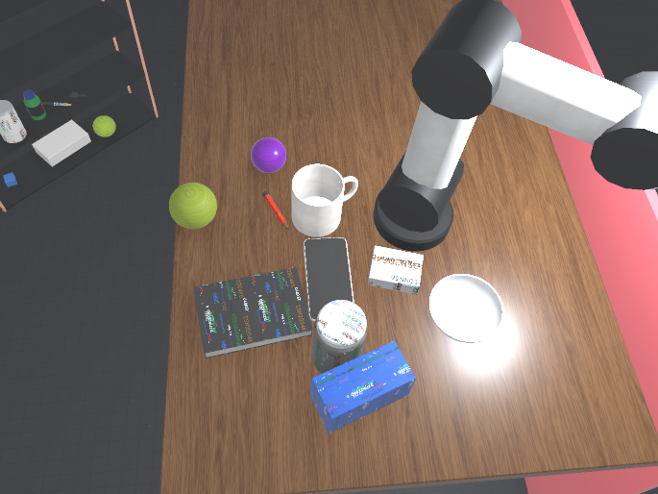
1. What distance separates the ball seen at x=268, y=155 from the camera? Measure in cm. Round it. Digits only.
113
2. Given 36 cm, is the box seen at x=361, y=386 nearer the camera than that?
Nope.
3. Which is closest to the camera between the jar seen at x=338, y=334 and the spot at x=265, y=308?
jar seen at x=338, y=334
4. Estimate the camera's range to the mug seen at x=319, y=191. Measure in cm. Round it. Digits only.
114
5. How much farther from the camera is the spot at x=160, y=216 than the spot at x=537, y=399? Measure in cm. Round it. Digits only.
103
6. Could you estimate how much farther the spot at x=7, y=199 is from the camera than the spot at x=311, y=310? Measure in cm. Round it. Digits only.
97
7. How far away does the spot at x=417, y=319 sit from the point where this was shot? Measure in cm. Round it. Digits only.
104
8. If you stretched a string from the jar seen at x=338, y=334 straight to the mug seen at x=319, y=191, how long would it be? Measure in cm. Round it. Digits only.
35
